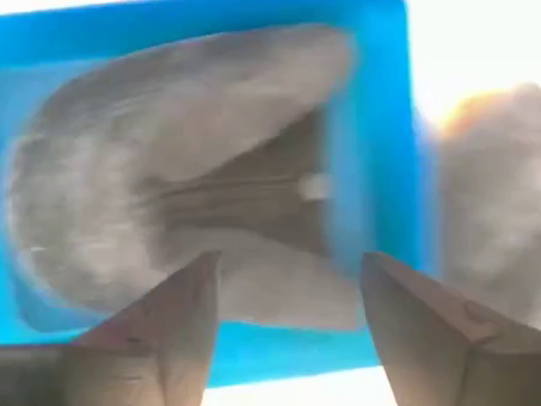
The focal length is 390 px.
### Tell me by how much the surface at (243, 185) is farther from the camera than the surface at (173, 287).
(1) 0.222 meters
(2) 0.144 meters
2

### Tell me by how much the surface at (108, 131) is farther from the camera than the surface at (380, 343).
(1) 0.035 meters
(2) 0.106 meters
(3) 0.051 meters
(4) 0.073 meters
2

### what depth is the surface at (420, 268) at
(1) 0.072 meters
(2) 0.192 meters
(3) 0.117 meters
2

### is the surface at (35, 26) further away than 0.26 meters from cam
(1) No
(2) Yes
1

### What's the distance from my viewpoint to the surface at (198, 26)?
(1) 0.094 meters
(2) 0.191 meters
2

### Distance of the surface at (198, 26) relative to the surface at (420, 268)?
(1) 0.096 meters
(2) 0.162 meters
2

### What distance separates the surface at (35, 26) from the surface at (243, 185)?
(1) 0.125 meters
(2) 0.058 meters
1

### Give me the direct distance from the surface at (380, 343) to the surface at (108, 131).
(1) 0.327 meters
(2) 0.169 meters
(3) 0.632 meters
(4) 0.088 meters
2

